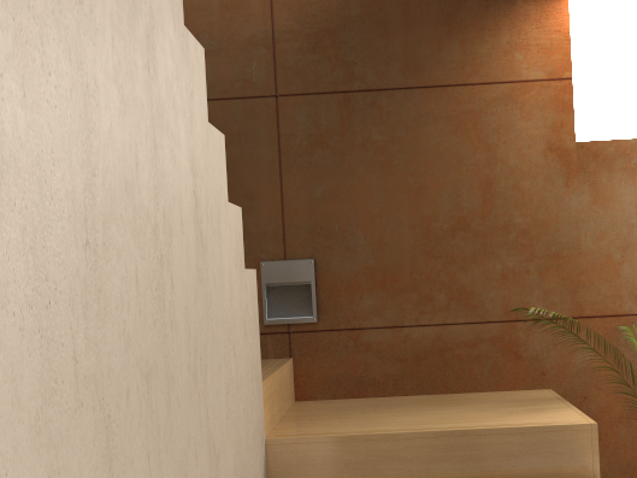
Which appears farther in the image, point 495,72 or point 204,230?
point 495,72

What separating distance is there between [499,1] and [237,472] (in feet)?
7.95

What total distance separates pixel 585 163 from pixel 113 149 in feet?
9.67

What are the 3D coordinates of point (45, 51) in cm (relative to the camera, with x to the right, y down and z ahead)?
(-36, -24, 142)

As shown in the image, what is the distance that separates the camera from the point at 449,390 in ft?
14.2

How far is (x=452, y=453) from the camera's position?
10.9 ft

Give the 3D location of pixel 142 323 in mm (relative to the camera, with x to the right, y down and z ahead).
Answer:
(-304, 146, 1856)

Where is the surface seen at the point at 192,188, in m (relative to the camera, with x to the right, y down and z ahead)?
(-0.28, -0.11, 2.39)

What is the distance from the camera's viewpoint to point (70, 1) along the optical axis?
155 cm

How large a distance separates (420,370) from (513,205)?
0.77 metres

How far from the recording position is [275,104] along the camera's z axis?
4419 mm

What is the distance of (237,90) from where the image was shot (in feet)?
14.5

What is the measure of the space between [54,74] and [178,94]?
0.86 m

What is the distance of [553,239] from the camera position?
4.32 meters

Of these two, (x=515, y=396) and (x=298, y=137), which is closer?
(x=515, y=396)

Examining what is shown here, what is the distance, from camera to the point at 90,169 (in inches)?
63.0

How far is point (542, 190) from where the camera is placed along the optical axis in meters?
4.33

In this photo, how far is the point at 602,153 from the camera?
4.32 meters

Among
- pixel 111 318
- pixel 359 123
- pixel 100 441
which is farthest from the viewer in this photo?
pixel 359 123

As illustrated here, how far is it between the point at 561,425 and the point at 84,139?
7.15 ft

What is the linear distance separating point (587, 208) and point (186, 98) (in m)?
2.38

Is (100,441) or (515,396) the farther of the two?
(515,396)

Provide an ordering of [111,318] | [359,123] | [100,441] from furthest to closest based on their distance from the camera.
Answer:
[359,123], [111,318], [100,441]
